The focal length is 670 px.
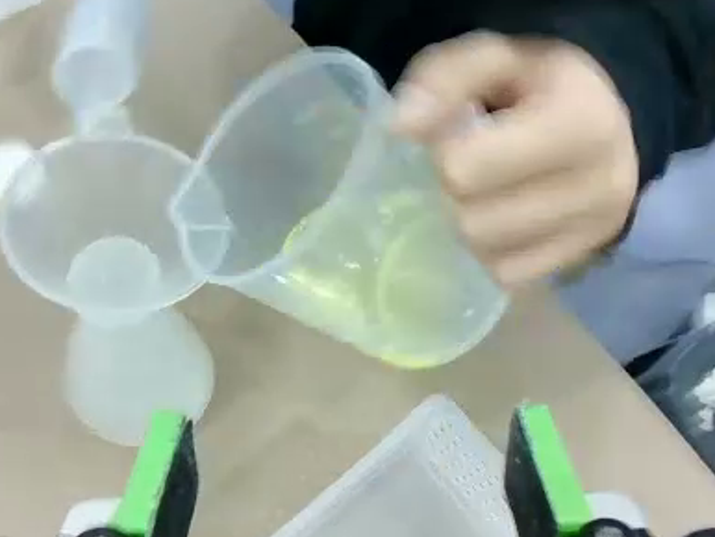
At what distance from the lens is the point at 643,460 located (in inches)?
20.42

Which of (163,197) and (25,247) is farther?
(163,197)

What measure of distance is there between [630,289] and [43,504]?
4.932 feet

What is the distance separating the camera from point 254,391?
0.48m

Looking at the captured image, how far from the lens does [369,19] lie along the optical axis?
630 mm

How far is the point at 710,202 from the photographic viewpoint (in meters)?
1.81

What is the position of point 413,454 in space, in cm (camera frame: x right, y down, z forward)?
(4.2, 13.7, 48.0)

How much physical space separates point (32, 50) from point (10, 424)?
1.188 feet

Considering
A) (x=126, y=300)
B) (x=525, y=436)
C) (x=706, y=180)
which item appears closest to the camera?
(x=525, y=436)

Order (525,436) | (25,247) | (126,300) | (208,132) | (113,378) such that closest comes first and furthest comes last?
1. (525,436)
2. (25,247)
3. (126,300)
4. (113,378)
5. (208,132)

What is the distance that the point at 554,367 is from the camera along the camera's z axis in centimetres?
54.3

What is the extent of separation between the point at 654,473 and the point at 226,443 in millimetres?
354

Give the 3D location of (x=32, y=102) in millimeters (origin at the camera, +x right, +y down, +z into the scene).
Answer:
(-293, -151, 545)

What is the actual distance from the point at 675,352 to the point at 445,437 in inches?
35.25

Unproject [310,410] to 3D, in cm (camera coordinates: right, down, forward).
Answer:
(-3.4, 10.3, 48.0)

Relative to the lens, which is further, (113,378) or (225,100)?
(225,100)

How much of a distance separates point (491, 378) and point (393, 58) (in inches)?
12.73

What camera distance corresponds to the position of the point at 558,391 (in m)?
0.53

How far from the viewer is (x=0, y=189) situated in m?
0.49

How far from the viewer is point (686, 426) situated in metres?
1.05

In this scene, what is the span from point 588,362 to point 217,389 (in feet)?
1.02

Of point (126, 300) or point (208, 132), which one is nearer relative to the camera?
point (126, 300)

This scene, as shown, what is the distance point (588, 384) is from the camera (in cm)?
54.2
